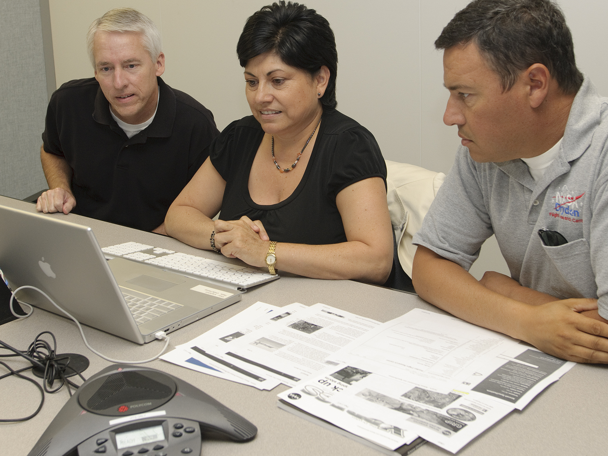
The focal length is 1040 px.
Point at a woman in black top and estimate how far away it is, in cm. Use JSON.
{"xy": [291, 164], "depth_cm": 232.4}
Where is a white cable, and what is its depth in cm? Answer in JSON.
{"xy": [79, 326], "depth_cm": 177.7}
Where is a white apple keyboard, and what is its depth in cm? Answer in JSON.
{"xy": [191, 264], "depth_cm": 213.9}
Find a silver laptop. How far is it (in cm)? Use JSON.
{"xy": [90, 274], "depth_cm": 172.0}
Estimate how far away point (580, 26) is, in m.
2.805
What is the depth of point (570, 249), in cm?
177.7
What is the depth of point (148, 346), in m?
1.778
